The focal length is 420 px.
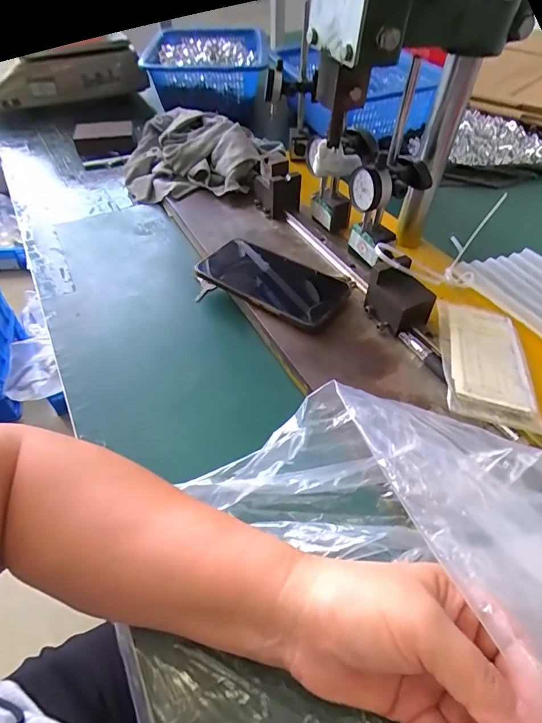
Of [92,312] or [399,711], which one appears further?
[92,312]

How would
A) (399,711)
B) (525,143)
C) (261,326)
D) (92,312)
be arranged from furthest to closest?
(525,143) > (92,312) > (261,326) > (399,711)

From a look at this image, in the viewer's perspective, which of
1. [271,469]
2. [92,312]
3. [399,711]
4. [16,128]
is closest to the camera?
[399,711]

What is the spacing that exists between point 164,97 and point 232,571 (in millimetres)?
832

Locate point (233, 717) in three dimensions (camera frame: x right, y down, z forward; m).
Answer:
(-0.021, 0.195, 0.231)

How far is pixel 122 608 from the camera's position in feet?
0.79

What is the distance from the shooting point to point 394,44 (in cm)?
29.7

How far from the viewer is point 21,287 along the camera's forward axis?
1.92m

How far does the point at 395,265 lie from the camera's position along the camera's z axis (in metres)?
0.40

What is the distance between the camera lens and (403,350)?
1.306 feet

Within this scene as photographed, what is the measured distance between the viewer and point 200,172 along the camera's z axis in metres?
0.58

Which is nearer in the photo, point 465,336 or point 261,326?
point 465,336

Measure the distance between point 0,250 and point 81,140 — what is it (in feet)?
4.42

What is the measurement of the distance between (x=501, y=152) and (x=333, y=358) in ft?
1.80

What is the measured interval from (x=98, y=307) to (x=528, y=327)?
44.9cm

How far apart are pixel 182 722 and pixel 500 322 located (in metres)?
0.40

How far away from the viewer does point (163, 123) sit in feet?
2.15

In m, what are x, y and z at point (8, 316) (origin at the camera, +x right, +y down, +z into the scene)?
(-0.895, -0.152, 1.436)

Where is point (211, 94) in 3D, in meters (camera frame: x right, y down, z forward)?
(-0.102, -0.460, 0.725)

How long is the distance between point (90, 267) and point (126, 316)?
99 mm

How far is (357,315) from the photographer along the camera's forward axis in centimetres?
43.4

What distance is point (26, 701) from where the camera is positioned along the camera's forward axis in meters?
0.39

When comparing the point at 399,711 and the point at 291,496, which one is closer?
the point at 399,711
